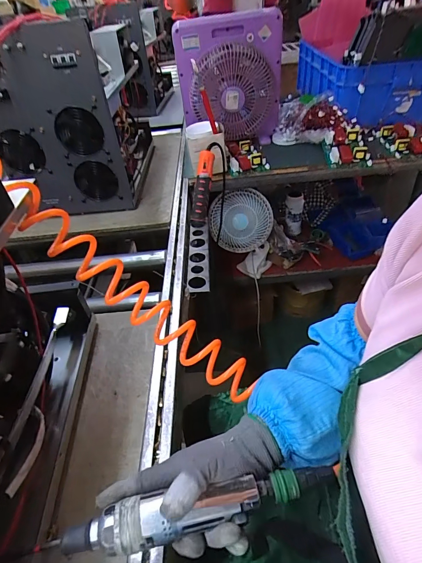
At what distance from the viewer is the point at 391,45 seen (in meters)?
0.839

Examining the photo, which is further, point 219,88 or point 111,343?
point 219,88

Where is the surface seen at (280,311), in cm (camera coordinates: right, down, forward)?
(30.1, 12.8, 140.5)

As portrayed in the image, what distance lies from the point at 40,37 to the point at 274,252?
0.900m

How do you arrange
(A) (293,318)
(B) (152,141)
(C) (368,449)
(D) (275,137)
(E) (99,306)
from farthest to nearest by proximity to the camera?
(A) (293,318)
(B) (152,141)
(D) (275,137)
(E) (99,306)
(C) (368,449)

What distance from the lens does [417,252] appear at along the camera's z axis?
0.801 feet

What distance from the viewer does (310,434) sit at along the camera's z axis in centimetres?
33.3

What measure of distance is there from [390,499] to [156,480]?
20.5 cm

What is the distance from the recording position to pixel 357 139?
0.997 metres

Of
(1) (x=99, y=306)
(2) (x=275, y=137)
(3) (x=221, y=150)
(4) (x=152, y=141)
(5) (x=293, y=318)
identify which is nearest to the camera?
(1) (x=99, y=306)

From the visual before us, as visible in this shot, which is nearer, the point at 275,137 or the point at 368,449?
the point at 368,449

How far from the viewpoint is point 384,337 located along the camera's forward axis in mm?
264

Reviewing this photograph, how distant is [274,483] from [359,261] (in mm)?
1052

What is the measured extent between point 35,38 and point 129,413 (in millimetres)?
685

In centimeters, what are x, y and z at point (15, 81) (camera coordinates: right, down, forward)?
(-40.1, -40.9, 67.1)

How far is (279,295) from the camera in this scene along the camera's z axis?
136.8cm

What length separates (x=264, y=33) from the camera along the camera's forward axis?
885 millimetres

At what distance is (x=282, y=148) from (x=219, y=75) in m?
0.281

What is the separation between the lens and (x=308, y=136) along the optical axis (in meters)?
1.018

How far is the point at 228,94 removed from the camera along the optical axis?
949 mm

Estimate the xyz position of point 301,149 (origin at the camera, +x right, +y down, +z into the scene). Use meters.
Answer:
(0.282, -0.410, 1.016)

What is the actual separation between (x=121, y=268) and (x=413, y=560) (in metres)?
0.392

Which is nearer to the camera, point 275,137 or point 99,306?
point 99,306
